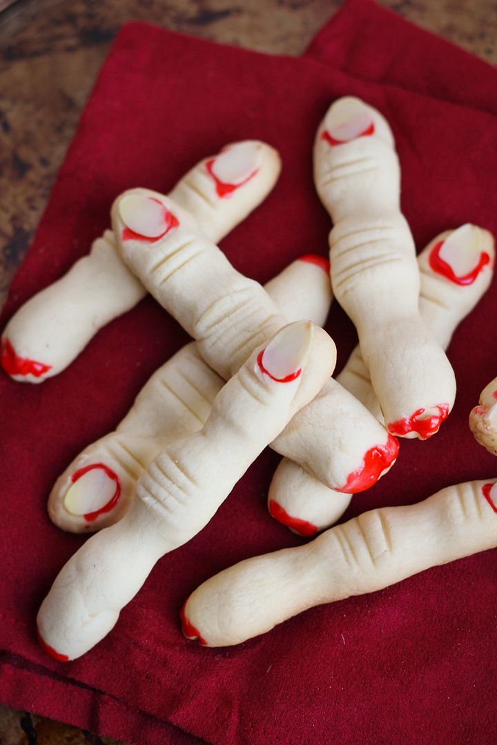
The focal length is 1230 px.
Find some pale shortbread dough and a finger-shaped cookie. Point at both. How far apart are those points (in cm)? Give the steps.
Pale shortbread dough: pixel (379, 267), depth ≈ 35.0 cm
Finger-shaped cookie: pixel (184, 488), depth ≈ 31.9 cm
Offset in the image plane ≈ 8.1 cm
Depth offset = 35.0 − 31.9 = 3.1 cm
Total distance = √(offset in the image plane² + depth offset²) = √(8.1² + 3.1²) = 8.7 cm
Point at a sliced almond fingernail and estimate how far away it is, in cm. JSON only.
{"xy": [287, 352], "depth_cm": 31.3}
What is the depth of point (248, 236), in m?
0.39
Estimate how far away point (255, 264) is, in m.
0.39
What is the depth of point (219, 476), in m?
0.32
